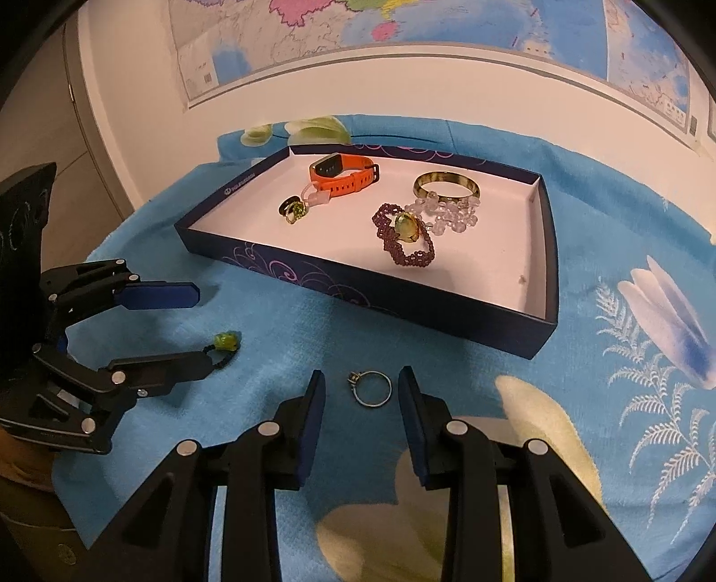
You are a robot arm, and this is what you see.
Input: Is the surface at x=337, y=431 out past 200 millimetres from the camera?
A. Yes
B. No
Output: B. No
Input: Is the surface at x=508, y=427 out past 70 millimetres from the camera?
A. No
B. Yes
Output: B. Yes
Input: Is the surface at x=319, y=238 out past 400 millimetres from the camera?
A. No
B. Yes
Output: A. No
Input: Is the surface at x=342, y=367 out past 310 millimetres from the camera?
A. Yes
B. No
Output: B. No
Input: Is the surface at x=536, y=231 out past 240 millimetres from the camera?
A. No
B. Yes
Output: A. No
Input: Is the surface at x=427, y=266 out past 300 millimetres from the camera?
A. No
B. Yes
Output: A. No
